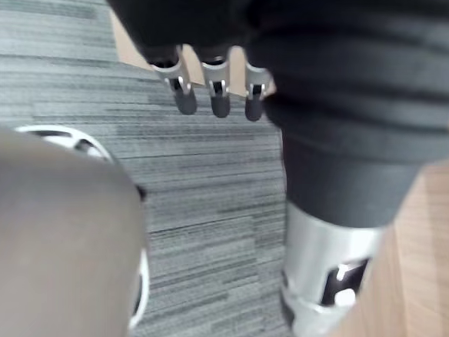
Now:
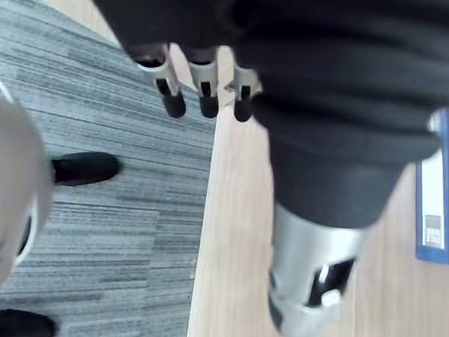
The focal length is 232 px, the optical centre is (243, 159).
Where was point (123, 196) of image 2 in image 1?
[222, 210]
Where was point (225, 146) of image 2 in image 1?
hidden
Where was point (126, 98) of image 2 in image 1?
[202, 125]
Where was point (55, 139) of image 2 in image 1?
[161, 177]
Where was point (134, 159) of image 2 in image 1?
[222, 176]
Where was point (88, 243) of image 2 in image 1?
[207, 255]
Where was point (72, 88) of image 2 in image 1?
[160, 130]
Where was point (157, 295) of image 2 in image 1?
[268, 285]
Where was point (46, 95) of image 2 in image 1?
[143, 141]
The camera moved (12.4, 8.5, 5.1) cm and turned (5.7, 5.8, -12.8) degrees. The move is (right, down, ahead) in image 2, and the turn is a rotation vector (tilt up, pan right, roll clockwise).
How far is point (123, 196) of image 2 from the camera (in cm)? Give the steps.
Match in image 1: (222, 210)
Lens distortion: small
Without the rotation = (222, 210) rotated by (-5.7, -5.8, 12.8) degrees = (183, 227)
Parallax in x = 183 − 123 = 60 px
Pixels from centre = 183 − 243 = -60 px
Depth = (focal length × move right − pixels from centre × move ahead) / parallax = (232 × 12.4 − (-60) × 5.1) / 60 = (2876.8 − (-306)) / 60 = 3182.8 / 60 = 53.0 cm
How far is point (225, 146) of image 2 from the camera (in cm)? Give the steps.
Match in image 1: hidden, so can't triangulate
Depth ≈ 61.3 cm
